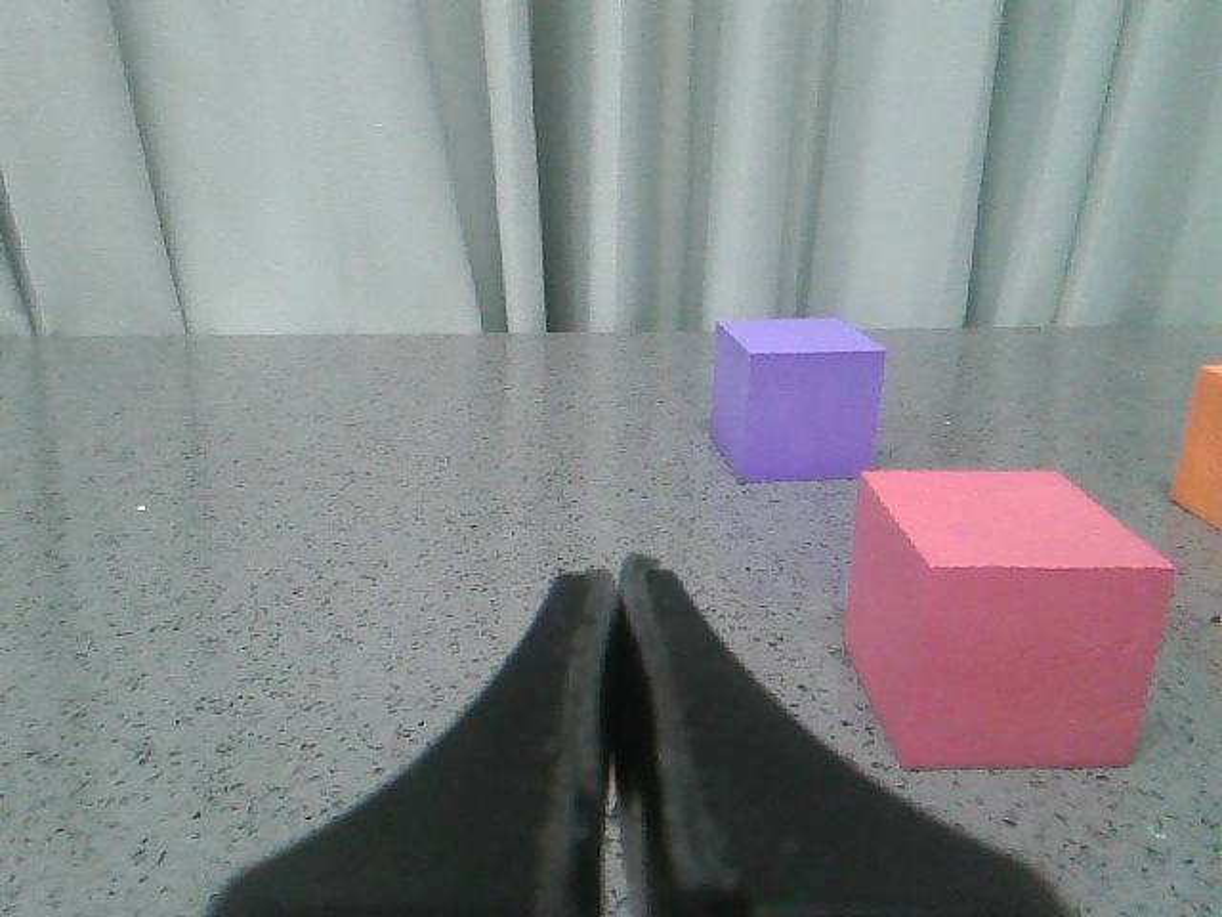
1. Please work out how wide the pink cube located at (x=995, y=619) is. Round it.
3 inches
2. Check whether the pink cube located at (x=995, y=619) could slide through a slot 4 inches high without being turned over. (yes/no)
Yes.
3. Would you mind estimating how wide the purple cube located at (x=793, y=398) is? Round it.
About 3 inches across.
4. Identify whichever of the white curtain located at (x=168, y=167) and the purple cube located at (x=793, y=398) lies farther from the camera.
The white curtain is farther.
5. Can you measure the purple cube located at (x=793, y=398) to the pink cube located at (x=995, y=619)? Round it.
It's about 7 inches.
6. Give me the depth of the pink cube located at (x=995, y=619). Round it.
Close to 9 inches.
